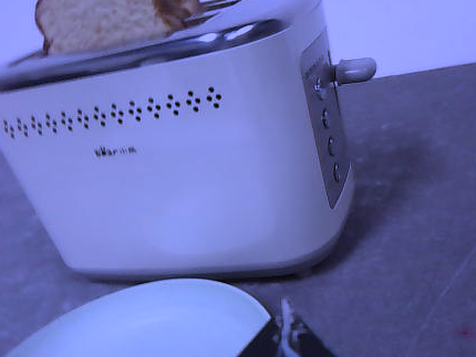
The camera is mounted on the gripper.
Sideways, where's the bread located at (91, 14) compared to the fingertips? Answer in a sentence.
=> The side-to-side move that centers the gripper on the bread located at (91, 14) is 12.7 centimeters to the left.
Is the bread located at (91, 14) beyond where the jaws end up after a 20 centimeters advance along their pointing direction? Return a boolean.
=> True
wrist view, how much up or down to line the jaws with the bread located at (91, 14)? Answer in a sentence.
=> To line the gripper up with the bread located at (91, 14) in its own frame, it must move 8.7 centimeters up.
